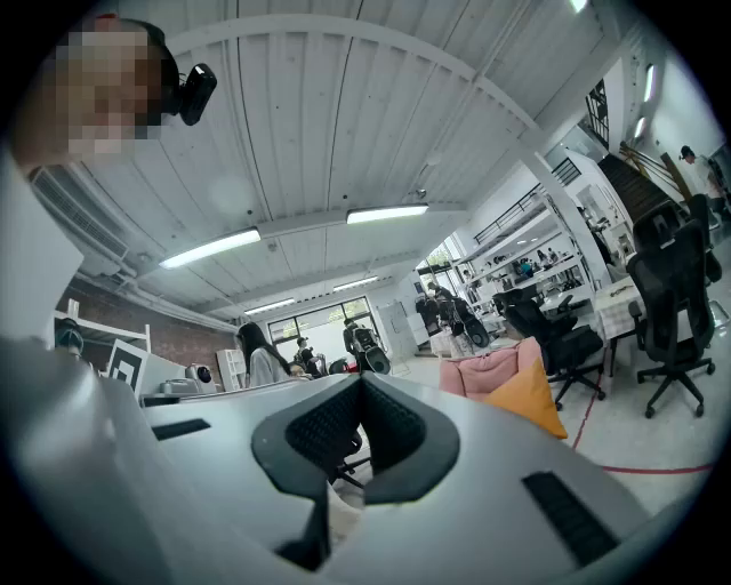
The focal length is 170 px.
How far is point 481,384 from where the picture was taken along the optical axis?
2.737 feet

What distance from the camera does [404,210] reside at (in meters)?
2.100

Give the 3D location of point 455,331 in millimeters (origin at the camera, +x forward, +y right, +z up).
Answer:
(2360, 1333, -643)

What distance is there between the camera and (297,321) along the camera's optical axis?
193.52 inches

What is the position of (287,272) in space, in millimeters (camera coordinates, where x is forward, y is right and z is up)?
(3242, -1568, 328)

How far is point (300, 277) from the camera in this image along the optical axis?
3649 mm

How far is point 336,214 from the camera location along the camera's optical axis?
2.148 m

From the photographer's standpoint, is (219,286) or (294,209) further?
(219,286)

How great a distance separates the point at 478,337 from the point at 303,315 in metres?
4.510

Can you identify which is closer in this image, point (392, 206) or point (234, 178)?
point (234, 178)

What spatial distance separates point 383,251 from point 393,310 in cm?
201.0

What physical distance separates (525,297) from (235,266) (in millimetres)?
3881

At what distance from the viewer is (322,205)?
79.01 inches

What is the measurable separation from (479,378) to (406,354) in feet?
13.738

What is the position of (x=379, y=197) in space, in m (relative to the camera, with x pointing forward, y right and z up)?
(2.208, 0.192, 1.272)

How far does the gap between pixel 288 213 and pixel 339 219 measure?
0.651m

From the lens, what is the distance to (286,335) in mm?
4746

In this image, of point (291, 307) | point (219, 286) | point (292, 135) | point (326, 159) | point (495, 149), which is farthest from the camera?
point (291, 307)

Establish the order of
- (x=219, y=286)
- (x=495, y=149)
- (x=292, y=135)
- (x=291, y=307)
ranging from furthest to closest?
(x=291, y=307) > (x=219, y=286) > (x=495, y=149) > (x=292, y=135)

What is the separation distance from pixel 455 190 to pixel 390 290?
11.494 feet

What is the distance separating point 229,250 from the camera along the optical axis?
6.663 ft

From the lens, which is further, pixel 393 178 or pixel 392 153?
pixel 393 178

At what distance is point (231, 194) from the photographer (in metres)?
1.342
